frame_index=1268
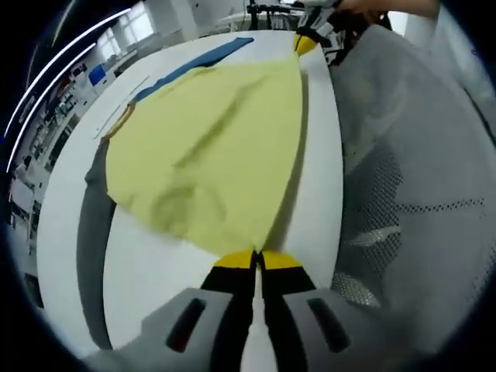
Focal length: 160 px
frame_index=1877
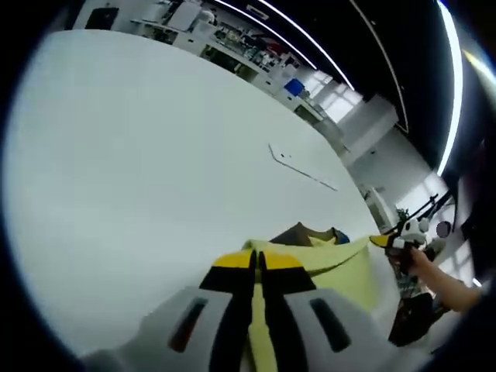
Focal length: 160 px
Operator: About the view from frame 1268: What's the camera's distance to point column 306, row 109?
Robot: Maybe 0.213 meters.
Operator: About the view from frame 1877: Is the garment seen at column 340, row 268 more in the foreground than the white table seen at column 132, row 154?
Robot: no
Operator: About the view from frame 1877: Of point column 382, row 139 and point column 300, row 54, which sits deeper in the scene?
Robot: Probably point column 300, row 54.
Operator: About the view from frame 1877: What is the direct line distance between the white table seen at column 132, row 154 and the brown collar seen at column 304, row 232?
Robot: Close to 0.250 meters.
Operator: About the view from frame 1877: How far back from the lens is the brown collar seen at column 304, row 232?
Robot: Depth: 0.230 meters.
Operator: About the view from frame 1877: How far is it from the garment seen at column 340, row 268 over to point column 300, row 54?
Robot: About 7.067 meters apart.
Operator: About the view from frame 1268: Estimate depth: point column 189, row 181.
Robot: 0.166 meters.
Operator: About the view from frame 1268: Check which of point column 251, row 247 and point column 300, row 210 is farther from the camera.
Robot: Looks like point column 300, row 210.
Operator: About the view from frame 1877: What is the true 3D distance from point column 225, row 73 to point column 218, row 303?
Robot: That's roughly 0.772 meters.
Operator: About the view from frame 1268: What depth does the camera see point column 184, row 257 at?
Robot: The depth is 0.140 meters.
